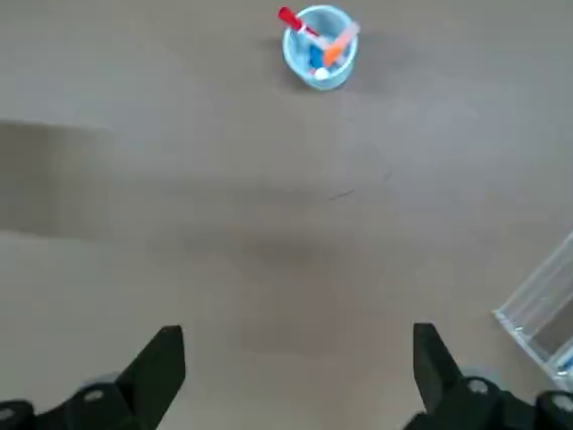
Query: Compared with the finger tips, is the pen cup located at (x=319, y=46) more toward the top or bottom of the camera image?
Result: Top.
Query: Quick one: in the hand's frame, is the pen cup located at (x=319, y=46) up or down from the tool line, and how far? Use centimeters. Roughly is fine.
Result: 20 centimeters up.
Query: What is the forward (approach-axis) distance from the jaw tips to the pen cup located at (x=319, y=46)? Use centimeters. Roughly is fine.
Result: 38 centimeters.
